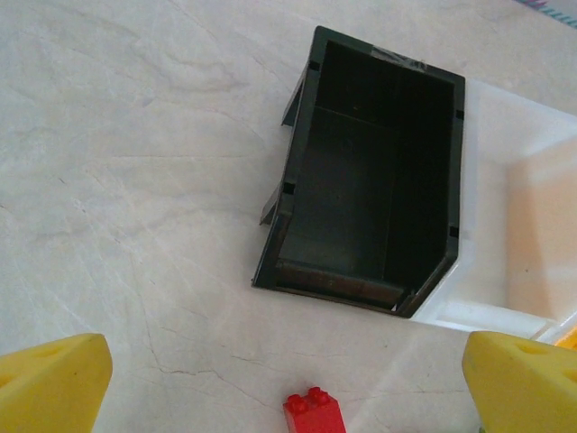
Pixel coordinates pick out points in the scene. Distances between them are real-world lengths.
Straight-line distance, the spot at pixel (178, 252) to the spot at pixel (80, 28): 20 cm.
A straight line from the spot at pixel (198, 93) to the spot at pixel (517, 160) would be 31 cm long.
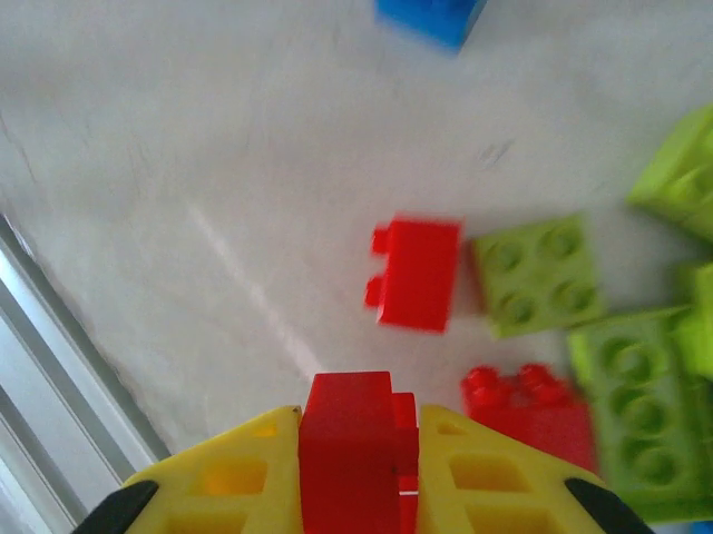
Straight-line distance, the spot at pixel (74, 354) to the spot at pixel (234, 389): 7 cm.
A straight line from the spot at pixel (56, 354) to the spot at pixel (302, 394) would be 10 cm long.
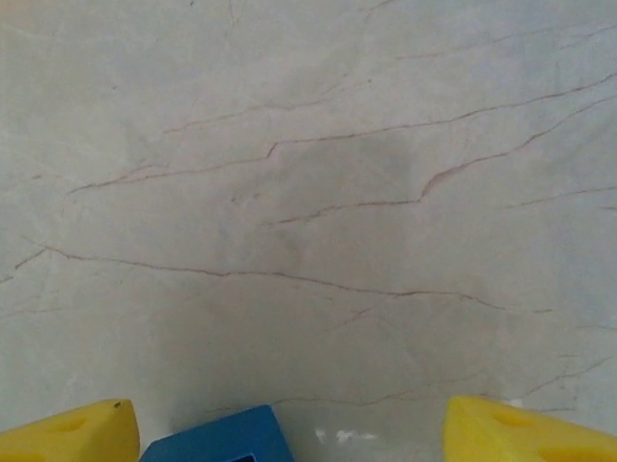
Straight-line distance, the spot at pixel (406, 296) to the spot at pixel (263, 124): 5 cm.
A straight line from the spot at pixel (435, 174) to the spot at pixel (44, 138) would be 9 cm long.
